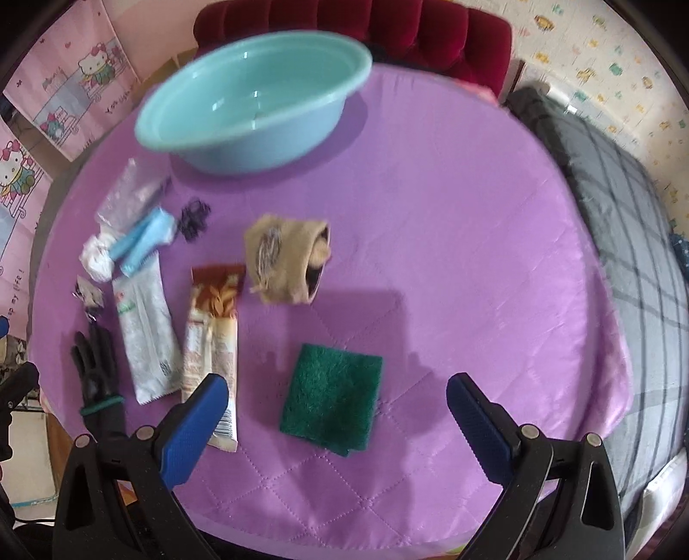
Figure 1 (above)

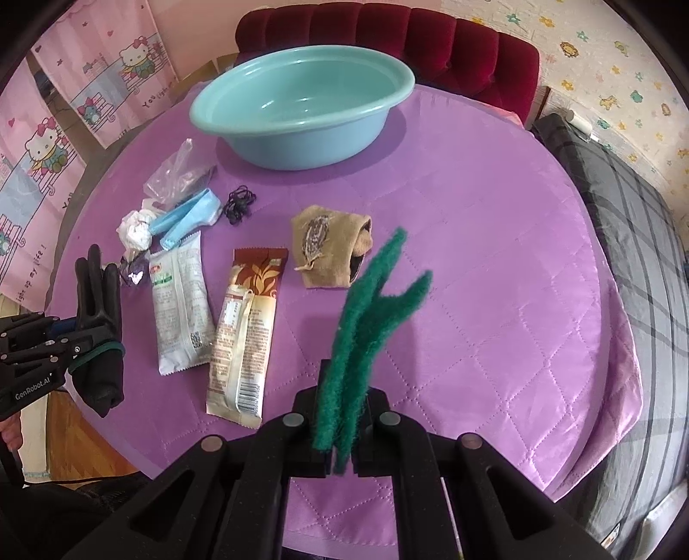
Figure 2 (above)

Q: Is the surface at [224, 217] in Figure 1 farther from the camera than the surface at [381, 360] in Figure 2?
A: yes
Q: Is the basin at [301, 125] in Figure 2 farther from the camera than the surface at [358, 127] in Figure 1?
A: no
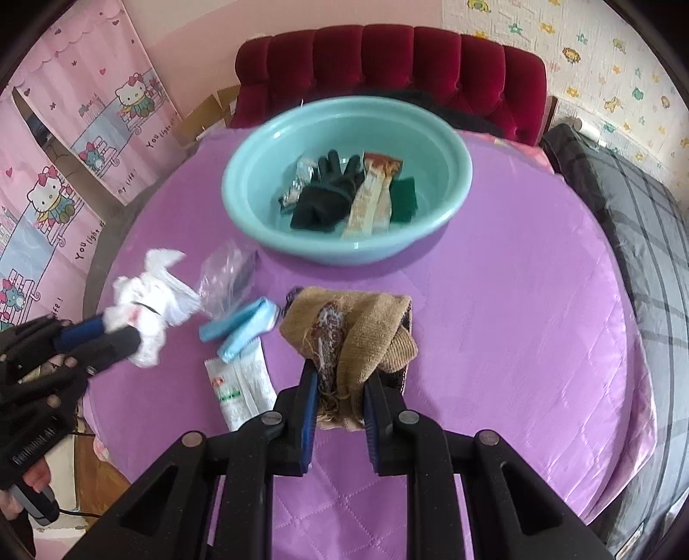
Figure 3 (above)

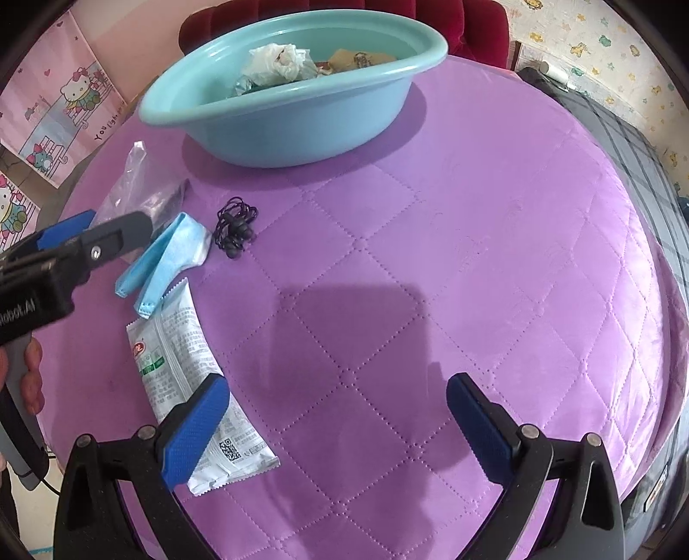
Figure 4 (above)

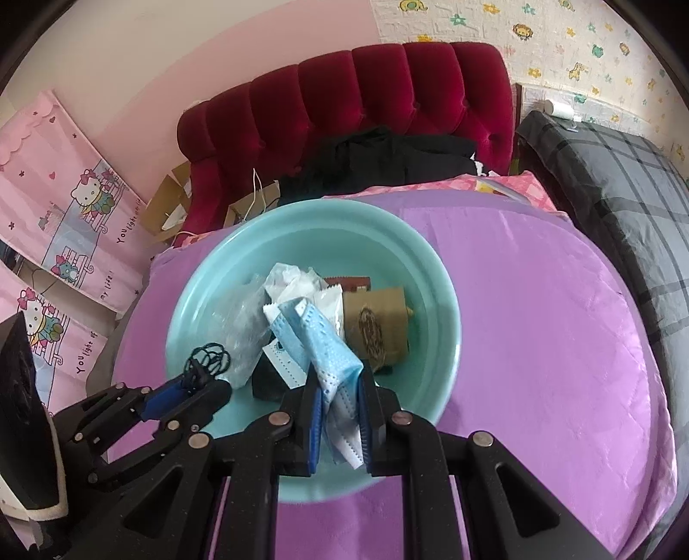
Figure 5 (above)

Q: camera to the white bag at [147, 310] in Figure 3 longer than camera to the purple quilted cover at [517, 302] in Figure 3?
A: no
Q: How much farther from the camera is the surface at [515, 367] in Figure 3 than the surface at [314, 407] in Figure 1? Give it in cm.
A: 3.9 cm
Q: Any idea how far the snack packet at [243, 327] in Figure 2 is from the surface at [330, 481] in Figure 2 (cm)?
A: 14.7 cm
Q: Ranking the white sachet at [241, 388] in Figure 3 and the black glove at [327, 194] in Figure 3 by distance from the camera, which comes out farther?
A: the black glove
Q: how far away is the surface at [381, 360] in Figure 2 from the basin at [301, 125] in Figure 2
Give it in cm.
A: 20.3 cm
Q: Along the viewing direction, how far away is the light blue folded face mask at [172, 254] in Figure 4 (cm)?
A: 15.1 cm
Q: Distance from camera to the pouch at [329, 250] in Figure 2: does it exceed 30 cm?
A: no
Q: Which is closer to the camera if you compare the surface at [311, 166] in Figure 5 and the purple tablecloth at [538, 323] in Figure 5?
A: the purple tablecloth at [538, 323] in Figure 5
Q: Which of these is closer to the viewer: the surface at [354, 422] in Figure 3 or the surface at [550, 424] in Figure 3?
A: the surface at [354, 422] in Figure 3
